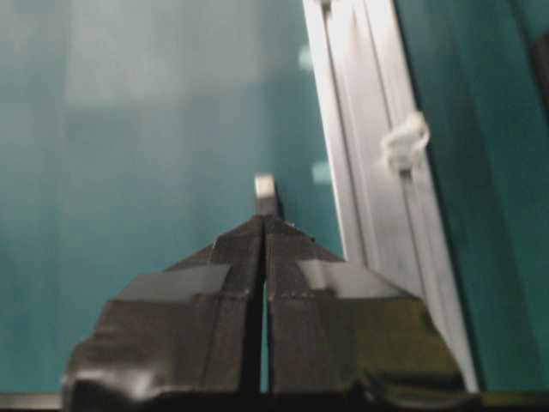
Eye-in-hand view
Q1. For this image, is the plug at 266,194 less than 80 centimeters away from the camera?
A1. Yes.

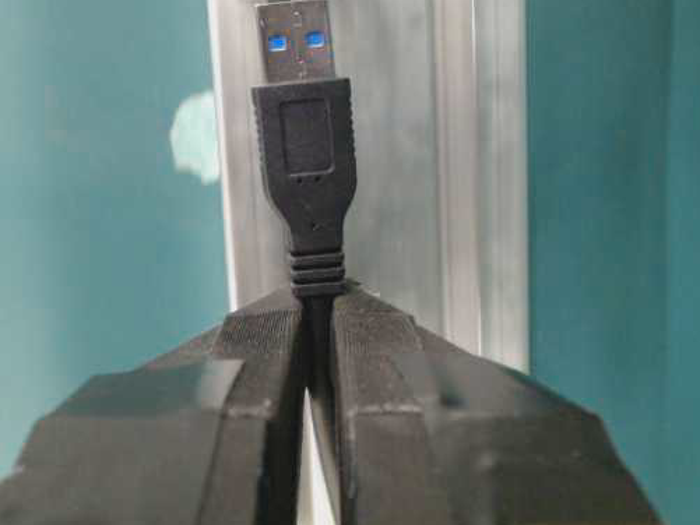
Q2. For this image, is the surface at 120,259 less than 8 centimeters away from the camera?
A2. No.

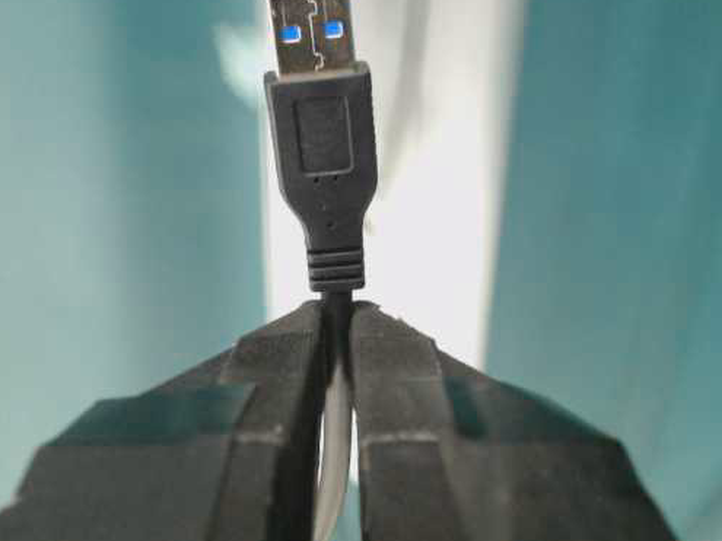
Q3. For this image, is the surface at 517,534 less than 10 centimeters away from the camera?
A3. Yes.

